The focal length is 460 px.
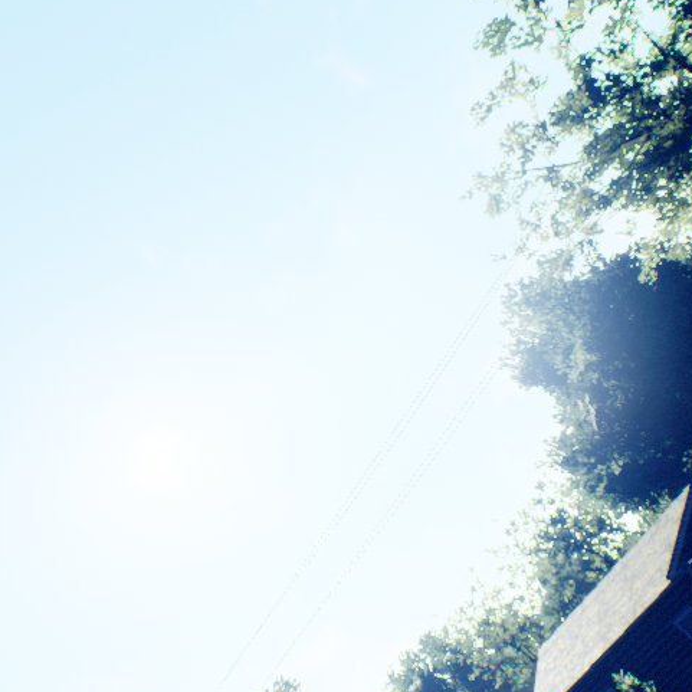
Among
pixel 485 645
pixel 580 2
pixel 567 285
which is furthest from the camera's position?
pixel 485 645

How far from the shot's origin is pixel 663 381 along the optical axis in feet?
120

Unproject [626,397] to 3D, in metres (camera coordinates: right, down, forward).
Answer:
(24.13, 4.64, 41.45)

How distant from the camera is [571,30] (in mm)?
16097

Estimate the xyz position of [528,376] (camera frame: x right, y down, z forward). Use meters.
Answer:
(17.93, 3.17, 46.93)

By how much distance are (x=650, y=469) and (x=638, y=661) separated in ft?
78.4

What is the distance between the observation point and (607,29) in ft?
54.5

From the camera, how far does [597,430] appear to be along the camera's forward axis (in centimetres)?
3758

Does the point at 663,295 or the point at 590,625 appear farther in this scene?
the point at 663,295

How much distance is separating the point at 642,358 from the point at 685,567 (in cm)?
2402

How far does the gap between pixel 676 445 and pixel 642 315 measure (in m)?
11.1

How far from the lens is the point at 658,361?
37.3m

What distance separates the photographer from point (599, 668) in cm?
2096

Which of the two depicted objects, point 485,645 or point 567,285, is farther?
point 485,645

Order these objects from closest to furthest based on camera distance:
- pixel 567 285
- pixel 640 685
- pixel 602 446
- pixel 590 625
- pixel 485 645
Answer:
pixel 640 685 < pixel 590 625 < pixel 602 446 < pixel 567 285 < pixel 485 645

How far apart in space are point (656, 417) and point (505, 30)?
29594 mm

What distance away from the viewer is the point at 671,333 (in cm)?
4203

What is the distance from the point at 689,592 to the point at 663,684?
3955 mm

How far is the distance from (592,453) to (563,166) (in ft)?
86.2

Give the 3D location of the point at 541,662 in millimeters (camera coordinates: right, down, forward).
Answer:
(10532, 17289, 25164)

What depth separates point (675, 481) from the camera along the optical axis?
3790 centimetres

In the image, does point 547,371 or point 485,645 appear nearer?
point 547,371

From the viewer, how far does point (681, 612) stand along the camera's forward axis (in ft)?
64.8
